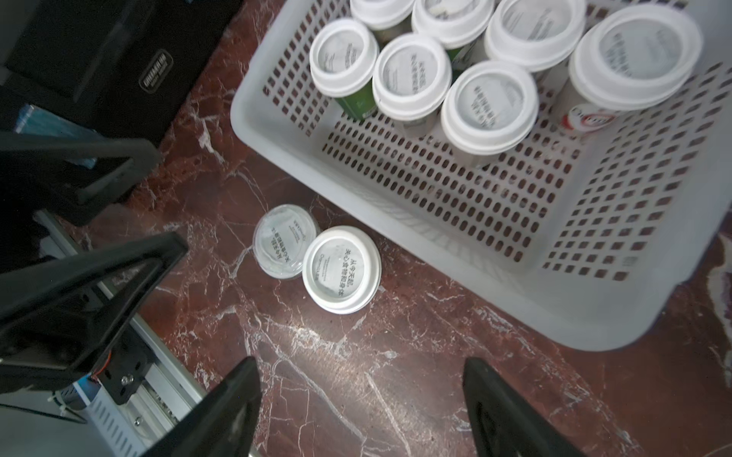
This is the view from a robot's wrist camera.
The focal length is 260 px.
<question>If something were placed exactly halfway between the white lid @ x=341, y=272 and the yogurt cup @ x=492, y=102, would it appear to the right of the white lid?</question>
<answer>yes</answer>
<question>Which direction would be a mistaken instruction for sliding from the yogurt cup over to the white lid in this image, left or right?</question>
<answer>right</answer>
